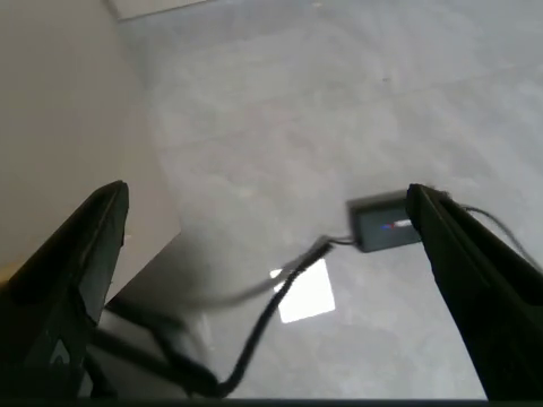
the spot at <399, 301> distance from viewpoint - 84 cm
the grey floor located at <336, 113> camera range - 81 cm
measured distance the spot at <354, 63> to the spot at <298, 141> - 21 cm
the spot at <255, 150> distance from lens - 79 cm
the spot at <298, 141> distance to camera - 80 cm
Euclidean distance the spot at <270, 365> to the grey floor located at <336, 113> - 57 cm
